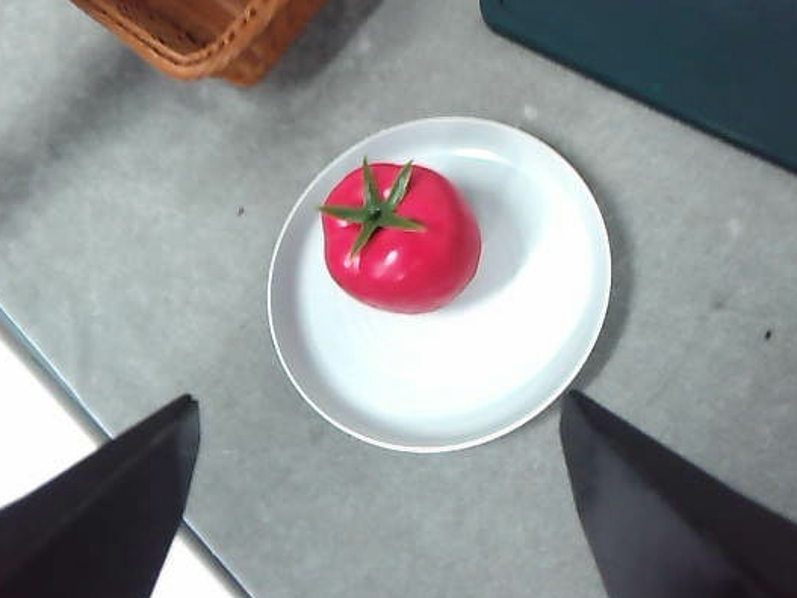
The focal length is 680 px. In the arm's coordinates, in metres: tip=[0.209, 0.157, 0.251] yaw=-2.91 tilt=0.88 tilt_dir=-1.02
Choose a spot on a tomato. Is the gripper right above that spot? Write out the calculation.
Tomato: at (401, 238)
Going straight down, the gripper lands at: (551, 516)
Offset right in the image ≈ -0.049 m
Offset up in the image ≈ 0.118 m
Image right, in the arm's axes = (cos(yaw), sin(yaw)) = (cos(-2.91), sin(-2.91)) = (-0.973, -0.230)
Image up, in the arm's axes = (-sin(yaw), cos(yaw)) = (0.230, -0.973)
Move = offset right × image right + offset up × image up = -0.049 × (-0.973, -0.230) + 0.118 × (0.230, -0.973) = (0.075, -0.104) m
Goal = tip + move = (0.209, 0.157) + (0.075, -0.104) = (0.284, 0.053) m
Length of the move = √(0.075² + (-0.104)²) = 0.128 m
Lined up (within 0.02 m)? 0.128 ≥ 0.02, so no
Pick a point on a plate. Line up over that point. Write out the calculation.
Plate: at (519, 345)
Going straight down, the gripper lands at: (551, 516)
Offset right in the image ≈ -0.007 m
Offset up in the image ≈ 0.079 m
Image right, in the arm's axes = (cos(yaw), sin(yaw)) = (cos(-2.91), sin(-2.91)) = (-0.973, -0.230)
Image up, in the arm's axes = (-sin(yaw), cos(yaw)) = (0.230, -0.973)
Move = offset right × image right + offset up × image up = -0.007 × (-0.973, -0.230) + 0.079 × (0.230, -0.973) = (0.025, -0.075) m
Goal = tip + move = (0.209, 0.157) + (0.025, -0.075) = (0.234, 0.082) m
Length of the move = √(0.025² + (-0.075)²) = 0.079 m
Lined up already (within 0.02 m)? 0.079 ≥ 0.02, so no
